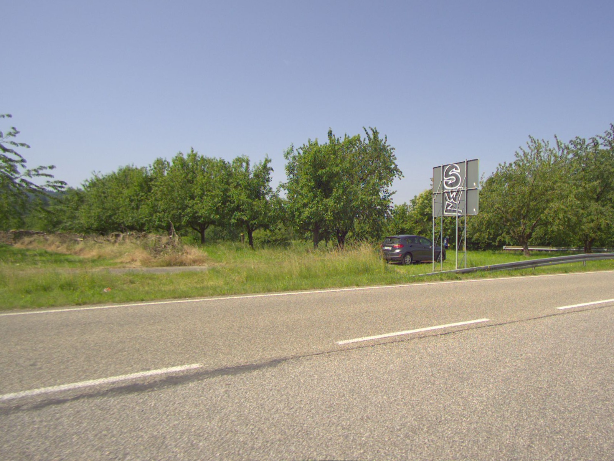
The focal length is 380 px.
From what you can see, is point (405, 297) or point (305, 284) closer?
point (405, 297)

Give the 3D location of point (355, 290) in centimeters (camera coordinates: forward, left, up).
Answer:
(916, -119, -141)

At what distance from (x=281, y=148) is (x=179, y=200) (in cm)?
1050

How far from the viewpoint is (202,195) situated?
27525 millimetres

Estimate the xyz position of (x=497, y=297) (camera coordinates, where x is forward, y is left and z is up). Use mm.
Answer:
(8408, -4394, -1472)

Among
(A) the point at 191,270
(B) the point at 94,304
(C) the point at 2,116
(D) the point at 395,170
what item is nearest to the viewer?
(B) the point at 94,304

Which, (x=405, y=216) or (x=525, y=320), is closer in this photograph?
(x=525, y=320)

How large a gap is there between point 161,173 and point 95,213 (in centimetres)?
818

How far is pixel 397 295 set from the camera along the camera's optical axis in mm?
8475

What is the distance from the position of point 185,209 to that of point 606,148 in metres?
32.4

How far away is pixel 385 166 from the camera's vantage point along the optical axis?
89.6 feet

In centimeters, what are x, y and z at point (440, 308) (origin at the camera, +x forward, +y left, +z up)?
(716, -260, -145)

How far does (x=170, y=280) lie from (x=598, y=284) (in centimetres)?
1250

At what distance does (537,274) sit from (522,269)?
3.21ft

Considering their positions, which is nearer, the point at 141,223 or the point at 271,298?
the point at 271,298

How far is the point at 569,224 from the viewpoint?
87.8 ft

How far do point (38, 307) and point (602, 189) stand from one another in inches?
1326

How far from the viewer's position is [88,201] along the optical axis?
40.6 metres

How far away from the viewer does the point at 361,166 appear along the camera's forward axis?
27.1 metres

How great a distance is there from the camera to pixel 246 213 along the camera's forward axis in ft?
76.4

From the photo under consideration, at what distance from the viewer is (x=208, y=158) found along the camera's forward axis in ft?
101

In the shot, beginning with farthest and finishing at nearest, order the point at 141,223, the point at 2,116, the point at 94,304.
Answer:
the point at 141,223, the point at 2,116, the point at 94,304

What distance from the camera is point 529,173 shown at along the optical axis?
24.2 meters
